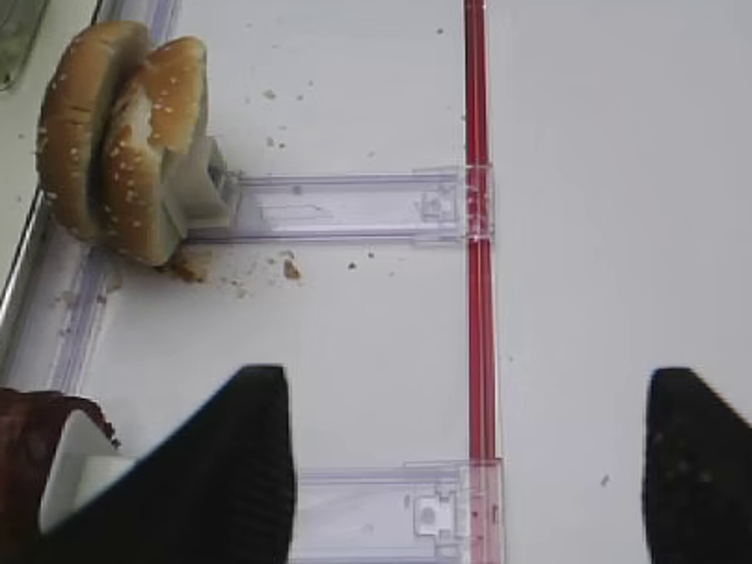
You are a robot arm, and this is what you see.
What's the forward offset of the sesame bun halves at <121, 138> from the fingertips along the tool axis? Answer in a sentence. Measured along the approach axis, the fingertips are short of the sesame bun halves at <121, 138> by 197 mm.
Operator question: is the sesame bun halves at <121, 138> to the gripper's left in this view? yep
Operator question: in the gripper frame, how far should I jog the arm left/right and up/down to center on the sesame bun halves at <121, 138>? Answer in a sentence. To line the gripper up with the sesame bun halves at <121, 138> in its own frame, it should move 120 mm to the left and 33 mm down.
